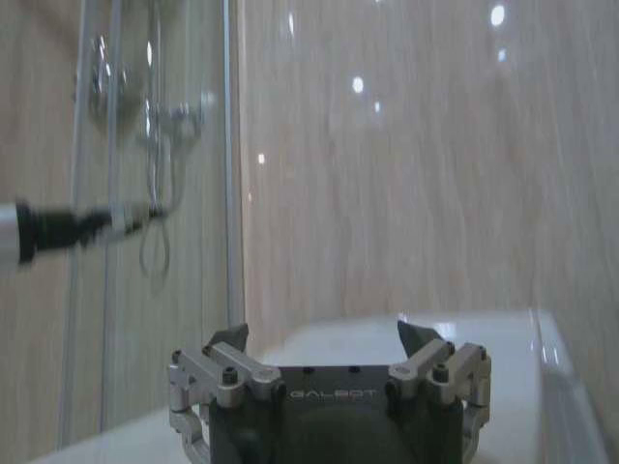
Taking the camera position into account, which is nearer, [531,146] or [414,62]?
[531,146]

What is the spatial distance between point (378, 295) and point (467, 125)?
0.318 meters

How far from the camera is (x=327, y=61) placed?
87.9 centimetres

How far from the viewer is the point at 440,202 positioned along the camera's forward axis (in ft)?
2.100

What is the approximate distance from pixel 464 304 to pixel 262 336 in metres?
0.511

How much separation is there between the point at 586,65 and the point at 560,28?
2.88 inches

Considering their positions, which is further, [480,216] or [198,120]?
[198,120]

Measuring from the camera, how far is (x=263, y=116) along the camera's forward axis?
0.997 m

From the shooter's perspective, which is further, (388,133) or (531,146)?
(388,133)

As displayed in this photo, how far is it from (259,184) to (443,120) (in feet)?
1.763

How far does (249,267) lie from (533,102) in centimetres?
73.5

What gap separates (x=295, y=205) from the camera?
867 millimetres

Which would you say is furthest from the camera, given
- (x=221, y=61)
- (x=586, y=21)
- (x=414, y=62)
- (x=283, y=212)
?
(x=221, y=61)

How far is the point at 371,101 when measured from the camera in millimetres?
779

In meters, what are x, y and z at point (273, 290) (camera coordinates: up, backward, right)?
(-0.103, -0.859, -0.112)

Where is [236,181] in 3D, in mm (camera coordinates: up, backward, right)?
(143, -1019, -252)

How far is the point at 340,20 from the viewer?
86.5 centimetres

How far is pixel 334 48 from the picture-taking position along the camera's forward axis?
87.0 centimetres

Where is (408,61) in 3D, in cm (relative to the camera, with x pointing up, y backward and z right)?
(31.5, -73.6, 22.1)

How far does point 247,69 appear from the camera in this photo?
1.055 metres

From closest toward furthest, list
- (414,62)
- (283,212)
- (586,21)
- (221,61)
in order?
(586,21)
(414,62)
(283,212)
(221,61)

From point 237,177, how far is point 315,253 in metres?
0.382

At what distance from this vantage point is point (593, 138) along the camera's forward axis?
0.506 meters
